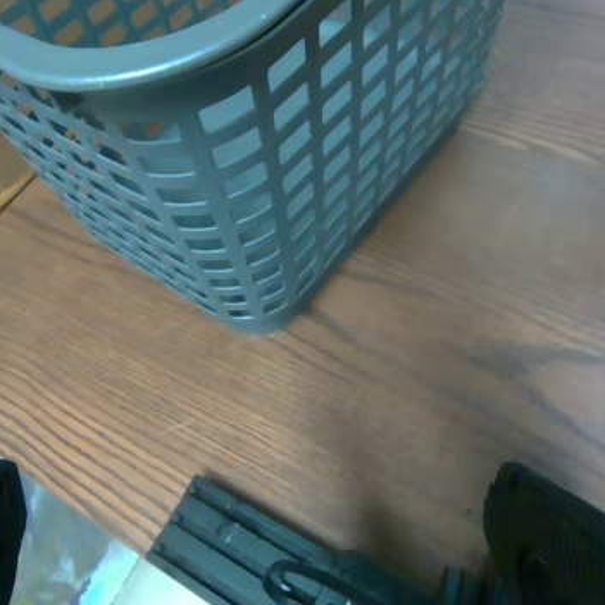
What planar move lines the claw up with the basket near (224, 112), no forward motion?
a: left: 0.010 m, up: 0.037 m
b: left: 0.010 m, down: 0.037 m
a
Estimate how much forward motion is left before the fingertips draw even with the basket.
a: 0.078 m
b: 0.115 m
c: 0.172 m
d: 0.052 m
c
